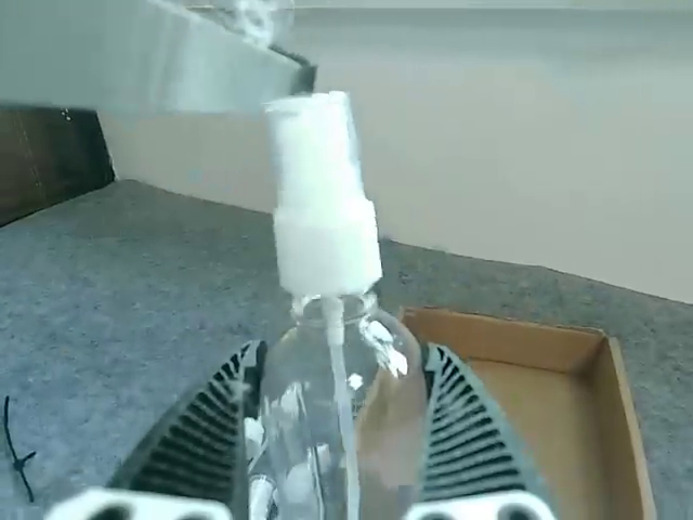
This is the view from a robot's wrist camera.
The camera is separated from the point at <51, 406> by 359 mm.
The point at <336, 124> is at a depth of 94 mm.
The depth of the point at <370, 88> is 490 mm.
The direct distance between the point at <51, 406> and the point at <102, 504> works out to 354 mm.
